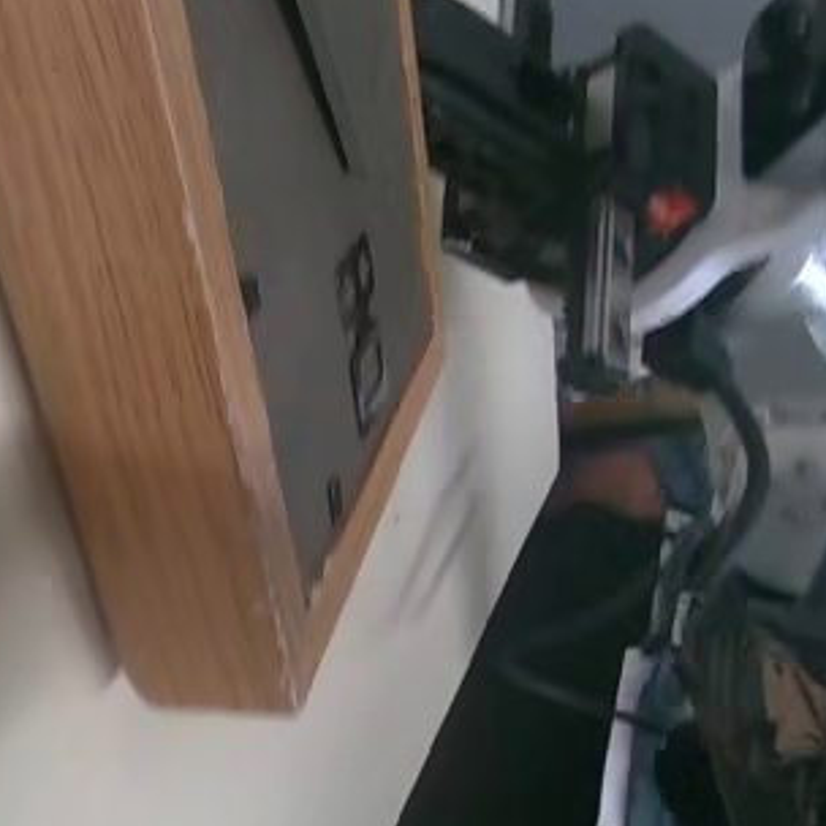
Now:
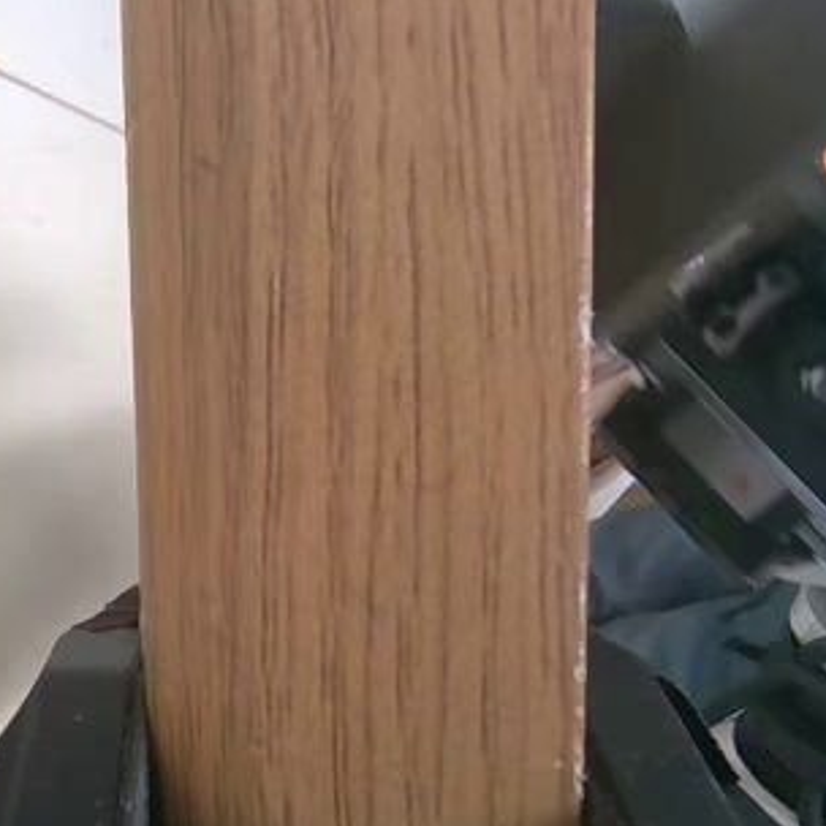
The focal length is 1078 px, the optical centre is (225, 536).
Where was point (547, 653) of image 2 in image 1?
moved
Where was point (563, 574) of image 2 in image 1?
moved
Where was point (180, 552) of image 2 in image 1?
moved
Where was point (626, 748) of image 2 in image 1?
on the gripper
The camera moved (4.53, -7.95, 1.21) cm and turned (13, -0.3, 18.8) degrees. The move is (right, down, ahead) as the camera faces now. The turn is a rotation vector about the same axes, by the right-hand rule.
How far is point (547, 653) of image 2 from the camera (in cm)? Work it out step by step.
In image 1: it moved, so can't triangulate
Estimated depth ≈ 6.4 cm
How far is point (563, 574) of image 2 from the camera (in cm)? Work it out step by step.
In image 1: it moved, so can't triangulate
Estimated depth ≈ 6.5 cm
